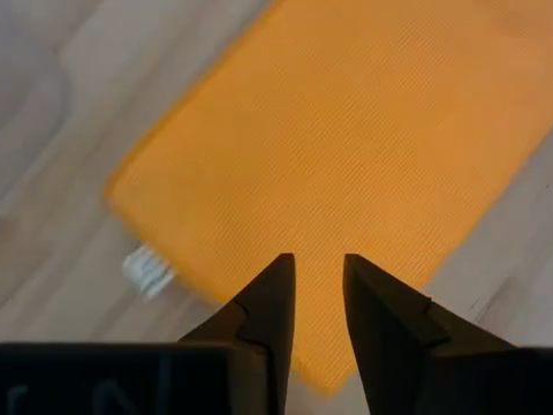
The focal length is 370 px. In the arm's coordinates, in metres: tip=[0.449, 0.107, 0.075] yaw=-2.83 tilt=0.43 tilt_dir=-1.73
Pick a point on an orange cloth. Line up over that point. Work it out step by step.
Orange cloth: at (346, 143)
Where the gripper would land: (278, 253)
Offset right in the picture ≈ 0.034 m
Offset up in the picture ≈ 0.056 m
Picture right, in the arm's axes = (cos(yaw), sin(yaw)) = (cos(-2.83), sin(-2.83)) = (-0.952, -0.307)
Picture up, in the arm's axes = (-sin(yaw), cos(yaw)) = (0.307, -0.952)
Move = offset right × picture right + offset up × picture up = 0.034 × (-0.952, -0.307) + 0.056 × (0.307, -0.952) = (-0.015, -0.064) m
New position = tip + move = (0.449, 0.107) + (-0.015, -0.064) = (0.434, 0.043) m
Distance to move = √((-0.015)² + (-0.064)²) = 0.066 m
Lined up already (within 0.02 m)? 0.066 ≥ 0.02, so no
